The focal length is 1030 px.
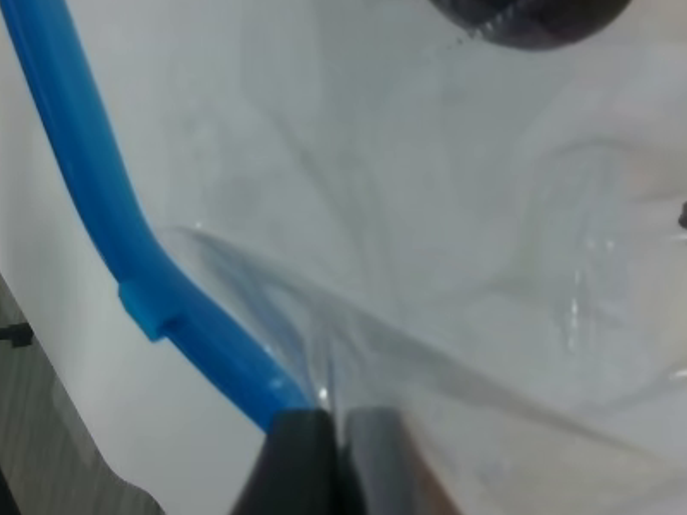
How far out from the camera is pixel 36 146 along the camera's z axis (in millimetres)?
591

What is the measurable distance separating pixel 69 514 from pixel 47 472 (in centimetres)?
14.4

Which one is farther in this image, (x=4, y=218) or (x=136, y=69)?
(x=4, y=218)

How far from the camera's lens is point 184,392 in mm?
477

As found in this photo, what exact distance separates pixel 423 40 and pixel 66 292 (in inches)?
12.19

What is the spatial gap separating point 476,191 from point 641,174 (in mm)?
59

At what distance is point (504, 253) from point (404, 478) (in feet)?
0.737

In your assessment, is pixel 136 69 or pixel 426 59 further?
pixel 136 69

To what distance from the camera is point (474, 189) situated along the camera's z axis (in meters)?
0.326

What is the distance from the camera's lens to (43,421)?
2431 millimetres

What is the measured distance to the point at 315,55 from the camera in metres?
0.385

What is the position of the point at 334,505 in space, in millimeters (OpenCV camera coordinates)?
(-1, 24, 99)

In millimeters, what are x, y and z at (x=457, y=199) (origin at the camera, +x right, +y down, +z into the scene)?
(36, -18, 332)

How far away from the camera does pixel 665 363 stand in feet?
0.912

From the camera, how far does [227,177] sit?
432mm

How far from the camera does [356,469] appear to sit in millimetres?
102

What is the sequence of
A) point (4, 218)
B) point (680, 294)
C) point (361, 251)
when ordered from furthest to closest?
1. point (4, 218)
2. point (361, 251)
3. point (680, 294)

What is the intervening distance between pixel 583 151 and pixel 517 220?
0.032 m

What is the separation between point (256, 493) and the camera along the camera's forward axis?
9.6 cm

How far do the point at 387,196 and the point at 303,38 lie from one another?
76mm

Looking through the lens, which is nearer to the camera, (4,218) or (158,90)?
(158,90)

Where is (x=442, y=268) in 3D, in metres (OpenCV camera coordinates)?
(0.032, 0.004, 0.339)

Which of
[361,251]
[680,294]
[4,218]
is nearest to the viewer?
[680,294]
